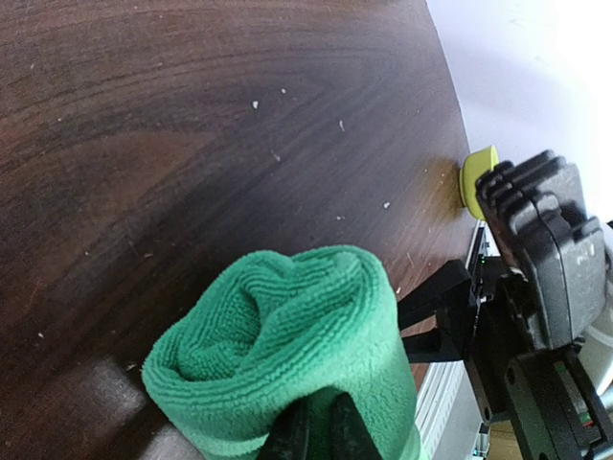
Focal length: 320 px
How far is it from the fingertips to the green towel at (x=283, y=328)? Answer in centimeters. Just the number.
3.7

